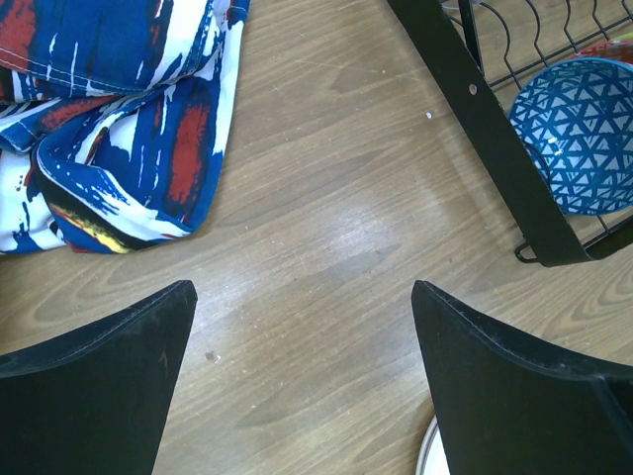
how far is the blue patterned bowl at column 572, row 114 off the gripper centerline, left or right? Right: 0.216 m
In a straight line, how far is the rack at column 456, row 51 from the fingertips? 0.242 m
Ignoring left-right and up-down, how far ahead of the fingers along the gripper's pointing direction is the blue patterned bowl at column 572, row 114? 0.203 m
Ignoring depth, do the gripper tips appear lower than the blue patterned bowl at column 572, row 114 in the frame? Yes
